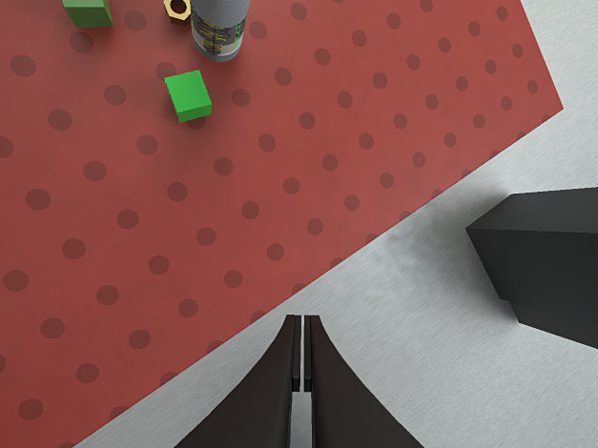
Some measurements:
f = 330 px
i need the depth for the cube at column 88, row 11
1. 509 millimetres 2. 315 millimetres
2.
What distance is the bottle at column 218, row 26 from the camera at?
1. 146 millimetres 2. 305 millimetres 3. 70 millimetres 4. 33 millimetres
2.
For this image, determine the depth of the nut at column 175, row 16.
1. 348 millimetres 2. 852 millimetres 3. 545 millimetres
1.
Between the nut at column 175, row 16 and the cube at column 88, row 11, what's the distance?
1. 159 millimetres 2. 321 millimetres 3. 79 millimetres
3.
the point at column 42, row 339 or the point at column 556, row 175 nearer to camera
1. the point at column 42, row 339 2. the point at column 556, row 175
1.
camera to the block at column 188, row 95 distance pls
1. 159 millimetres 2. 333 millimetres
2.
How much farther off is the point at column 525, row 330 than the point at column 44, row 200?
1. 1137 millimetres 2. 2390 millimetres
1.
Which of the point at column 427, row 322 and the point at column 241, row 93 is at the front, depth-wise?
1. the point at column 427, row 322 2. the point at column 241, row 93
2.
